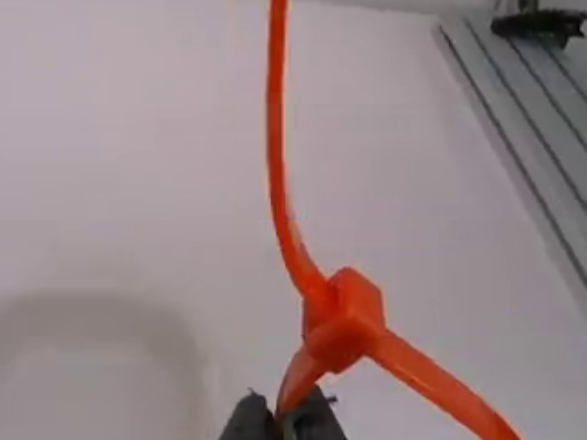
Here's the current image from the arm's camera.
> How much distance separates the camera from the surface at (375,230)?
56.0 cm
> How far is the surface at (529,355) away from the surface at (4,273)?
35.5 cm
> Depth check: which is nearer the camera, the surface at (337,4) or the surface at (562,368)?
the surface at (562,368)
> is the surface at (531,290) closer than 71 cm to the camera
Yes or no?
yes
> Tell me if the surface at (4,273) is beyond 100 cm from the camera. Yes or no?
no
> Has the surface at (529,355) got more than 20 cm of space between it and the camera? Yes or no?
yes
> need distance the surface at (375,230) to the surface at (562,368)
16.6 cm
